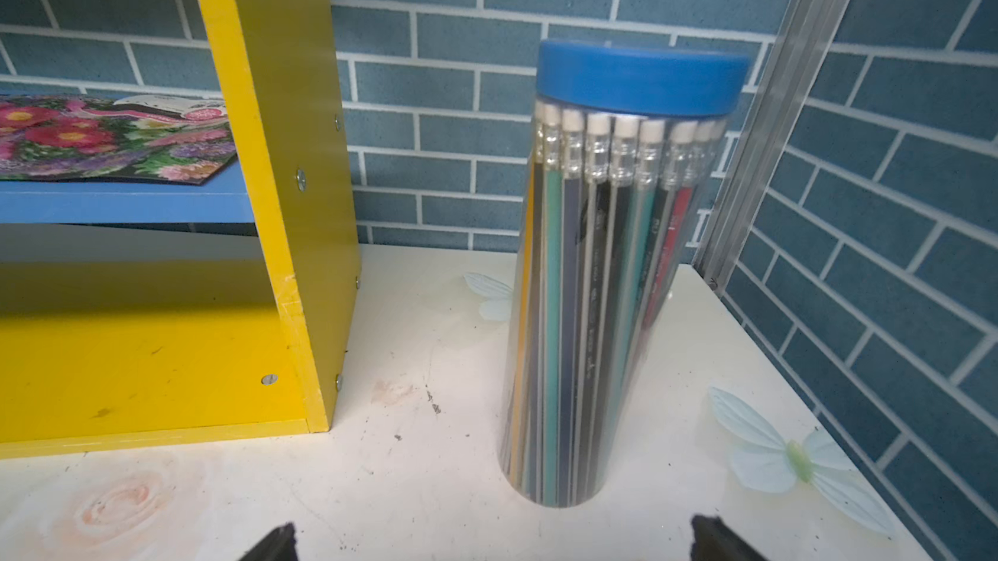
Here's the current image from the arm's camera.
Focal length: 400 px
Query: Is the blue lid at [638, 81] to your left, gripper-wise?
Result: no
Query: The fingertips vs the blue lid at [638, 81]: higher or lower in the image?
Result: lower
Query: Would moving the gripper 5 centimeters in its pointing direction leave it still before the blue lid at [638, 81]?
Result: yes
